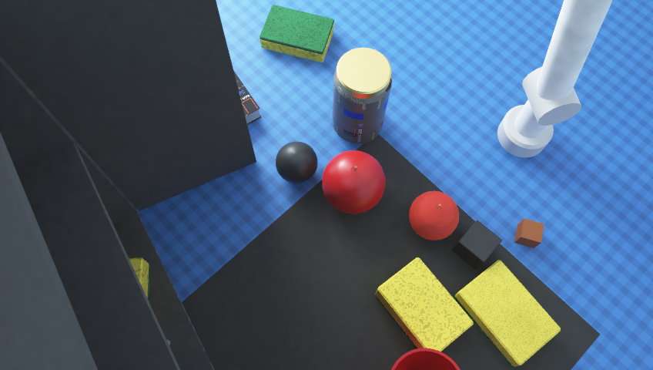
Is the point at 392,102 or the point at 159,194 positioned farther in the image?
the point at 392,102

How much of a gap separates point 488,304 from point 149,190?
44.6 cm

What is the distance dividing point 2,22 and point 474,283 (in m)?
0.558

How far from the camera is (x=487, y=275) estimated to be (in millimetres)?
689

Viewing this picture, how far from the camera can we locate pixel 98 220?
51.2cm

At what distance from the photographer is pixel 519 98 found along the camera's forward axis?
0.822 metres

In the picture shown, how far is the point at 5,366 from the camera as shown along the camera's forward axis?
266mm

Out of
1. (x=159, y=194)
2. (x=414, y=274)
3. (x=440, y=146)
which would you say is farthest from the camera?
(x=440, y=146)

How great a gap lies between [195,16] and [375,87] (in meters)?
0.258

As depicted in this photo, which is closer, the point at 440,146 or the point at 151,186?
the point at 151,186

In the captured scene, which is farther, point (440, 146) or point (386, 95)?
point (440, 146)

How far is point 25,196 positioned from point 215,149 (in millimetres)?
389

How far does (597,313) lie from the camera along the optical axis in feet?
2.308

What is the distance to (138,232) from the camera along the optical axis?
72.4cm

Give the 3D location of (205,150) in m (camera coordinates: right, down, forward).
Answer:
(-0.149, -0.042, 0.685)

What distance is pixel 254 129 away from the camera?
0.798 m

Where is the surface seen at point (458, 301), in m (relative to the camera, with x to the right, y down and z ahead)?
(0.167, 0.146, 0.701)

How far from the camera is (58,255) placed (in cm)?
49.9

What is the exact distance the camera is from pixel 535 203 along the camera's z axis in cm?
75.9

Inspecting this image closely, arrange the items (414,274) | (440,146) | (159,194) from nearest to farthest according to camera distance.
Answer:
(414,274) → (159,194) → (440,146)

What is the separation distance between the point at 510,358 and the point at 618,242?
0.748 ft

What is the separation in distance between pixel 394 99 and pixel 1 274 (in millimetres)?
623

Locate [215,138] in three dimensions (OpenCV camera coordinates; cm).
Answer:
(-13.4, -5.6, 66.9)
